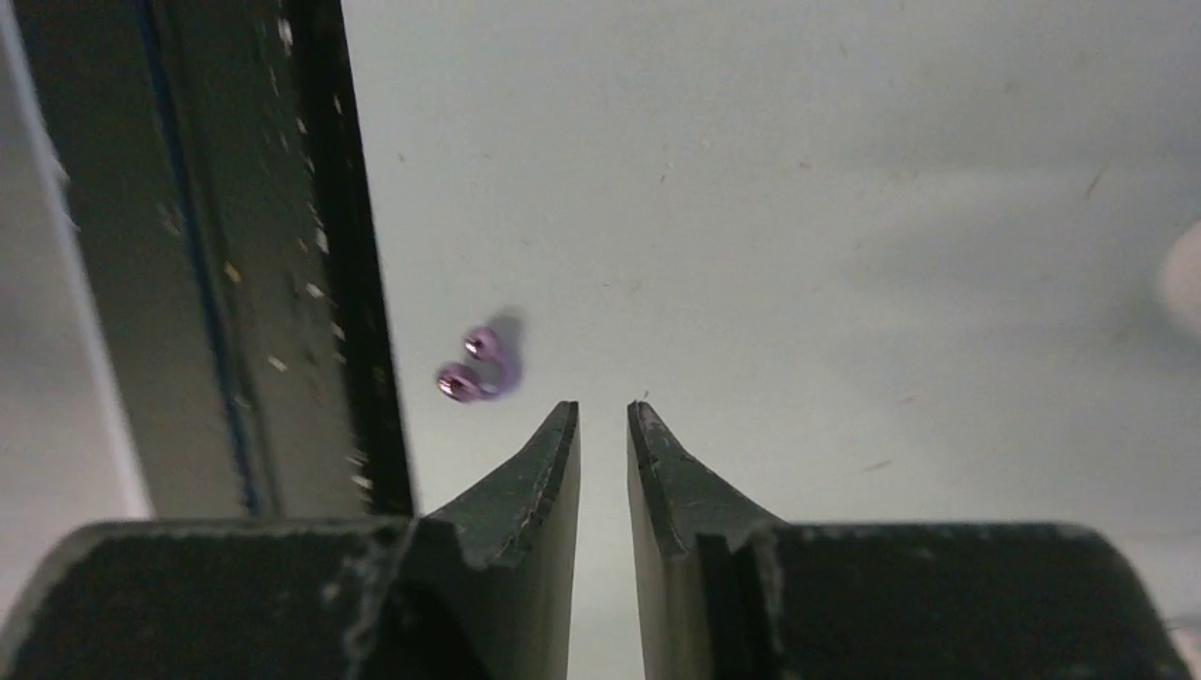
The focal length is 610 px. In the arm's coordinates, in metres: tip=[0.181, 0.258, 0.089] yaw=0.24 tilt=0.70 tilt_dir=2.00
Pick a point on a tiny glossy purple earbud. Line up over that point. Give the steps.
Tiny glossy purple earbud: pixel (460, 386)
Spot straight below the gripper: (636, 347)
Error right in the image ≈ -0.070 m
Error up in the image ≈ -0.018 m
Image right, in the arm's axes = (cos(yaw), sin(yaw)) = (cos(0.24), sin(0.24)) = (0.971, 0.238)
Image up, in the arm's axes = (-sin(yaw), cos(yaw)) = (-0.238, 0.971)
Move = error right × image right + error up × image up = -0.070 × (0.971, 0.238) + (-0.018) × (-0.238, 0.971) = (-0.064, -0.034) m
Target = tip + move = (0.181, 0.258) + (-0.064, -0.034) = (0.117, 0.224) m
Distance to move = √((-0.064)² + (-0.034)²) = 0.072 m
Lined up to begin with (within 0.02 m)? 0.072 ≥ 0.02, so no
